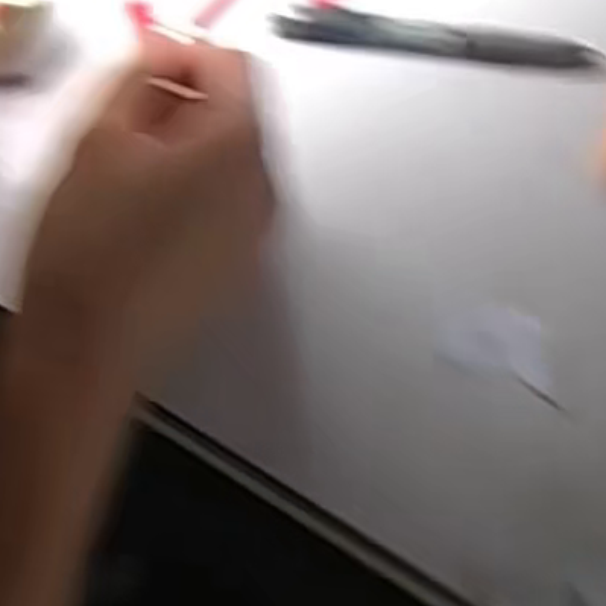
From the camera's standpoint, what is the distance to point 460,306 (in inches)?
16.17

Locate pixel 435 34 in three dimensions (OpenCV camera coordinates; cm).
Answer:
(5.2, -10.7, 44.7)

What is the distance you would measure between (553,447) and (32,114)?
22.5 cm

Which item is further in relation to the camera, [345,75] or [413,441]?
[345,75]

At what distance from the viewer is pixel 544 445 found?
39.3cm

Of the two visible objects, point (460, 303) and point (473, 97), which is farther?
point (473, 97)

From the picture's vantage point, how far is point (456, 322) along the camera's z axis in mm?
407

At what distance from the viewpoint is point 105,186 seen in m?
0.322

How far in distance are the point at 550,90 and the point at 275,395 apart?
0.168 meters

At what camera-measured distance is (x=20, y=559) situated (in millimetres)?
308

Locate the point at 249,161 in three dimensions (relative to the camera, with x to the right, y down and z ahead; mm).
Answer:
(-16, -42, 331)

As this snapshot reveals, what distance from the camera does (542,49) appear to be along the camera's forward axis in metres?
0.448

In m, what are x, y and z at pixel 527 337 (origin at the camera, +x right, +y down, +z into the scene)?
(0.079, 0.012, 0.409)

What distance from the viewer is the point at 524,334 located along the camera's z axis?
0.410 meters

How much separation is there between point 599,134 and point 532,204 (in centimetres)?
3.7

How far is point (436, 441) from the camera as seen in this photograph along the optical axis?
39.3 cm

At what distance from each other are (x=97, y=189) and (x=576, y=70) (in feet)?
0.724

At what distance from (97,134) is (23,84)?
0.114m

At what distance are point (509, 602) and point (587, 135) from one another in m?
0.183

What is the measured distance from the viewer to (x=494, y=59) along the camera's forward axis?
452mm
